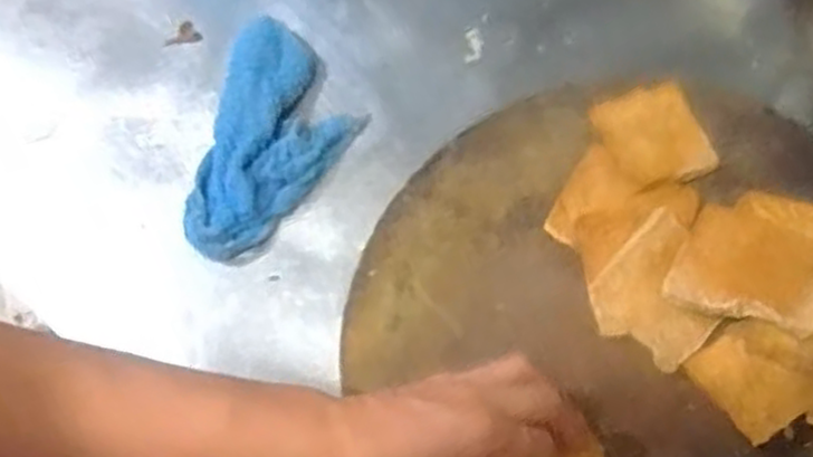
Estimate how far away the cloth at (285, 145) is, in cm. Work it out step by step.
Edges: (320, 62), (184, 233)
Physical span ≈ 18.1 cm
Apparent span = √((320 − 184)² + (233 − 62)²) = 218 px
Focal length ≈ 830 px
Distance = focal length × physical span / apparent span = 830 × 18.1 / 218 = 68.9 cm
